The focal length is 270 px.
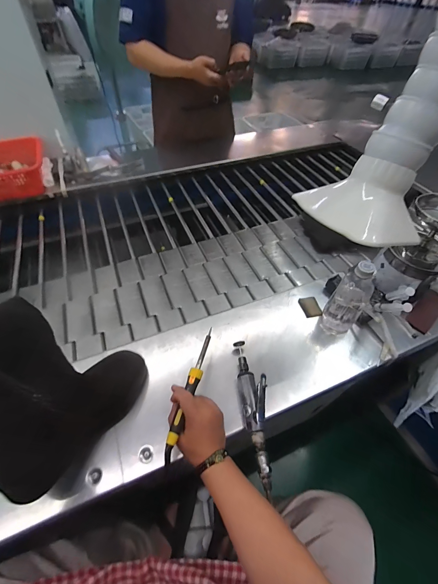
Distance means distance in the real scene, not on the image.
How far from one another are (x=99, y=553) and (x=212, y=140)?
1.545 meters

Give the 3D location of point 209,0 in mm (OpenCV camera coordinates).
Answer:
(-33, -1049, 975)

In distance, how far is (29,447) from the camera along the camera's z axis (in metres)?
0.404

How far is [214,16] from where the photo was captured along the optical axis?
3.327 ft

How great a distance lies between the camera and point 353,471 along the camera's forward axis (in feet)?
3.754

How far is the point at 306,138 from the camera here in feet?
5.357

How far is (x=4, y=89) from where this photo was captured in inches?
47.78

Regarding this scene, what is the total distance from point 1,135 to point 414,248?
172.4 cm

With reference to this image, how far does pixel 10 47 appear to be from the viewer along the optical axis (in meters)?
1.155

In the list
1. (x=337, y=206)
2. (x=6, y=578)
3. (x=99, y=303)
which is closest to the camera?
(x=337, y=206)

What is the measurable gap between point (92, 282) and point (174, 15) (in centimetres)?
101.8

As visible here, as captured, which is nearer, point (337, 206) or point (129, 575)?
point (337, 206)

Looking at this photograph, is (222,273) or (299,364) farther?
(222,273)

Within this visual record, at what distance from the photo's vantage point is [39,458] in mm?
409

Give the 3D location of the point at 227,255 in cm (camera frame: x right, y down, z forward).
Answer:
(2.8, -11.4, 84.5)

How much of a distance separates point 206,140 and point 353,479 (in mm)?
1656

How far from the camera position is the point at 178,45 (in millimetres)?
1046

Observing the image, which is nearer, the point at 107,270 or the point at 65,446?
the point at 65,446

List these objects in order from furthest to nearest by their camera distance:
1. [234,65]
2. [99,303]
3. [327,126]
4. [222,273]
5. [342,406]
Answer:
[327,126], [342,406], [234,65], [222,273], [99,303]

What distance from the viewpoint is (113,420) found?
1.601ft

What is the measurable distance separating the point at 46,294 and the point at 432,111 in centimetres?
86.2

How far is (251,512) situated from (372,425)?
104.7 centimetres

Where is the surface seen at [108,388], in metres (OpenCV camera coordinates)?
(-0.200, 0.175, 0.491)
